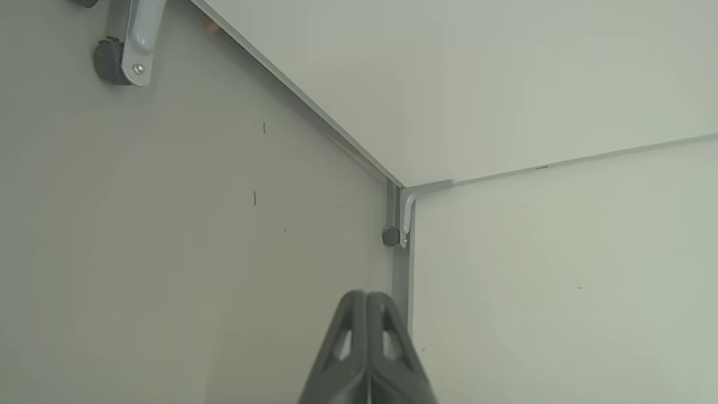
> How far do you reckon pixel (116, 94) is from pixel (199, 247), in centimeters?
23.5 centimeters
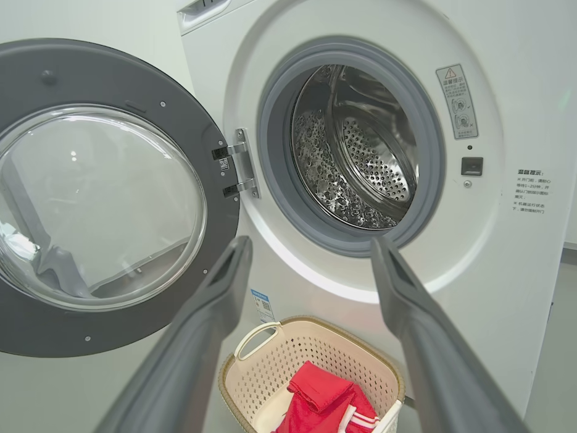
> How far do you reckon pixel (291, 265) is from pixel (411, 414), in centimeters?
34.8 centimeters
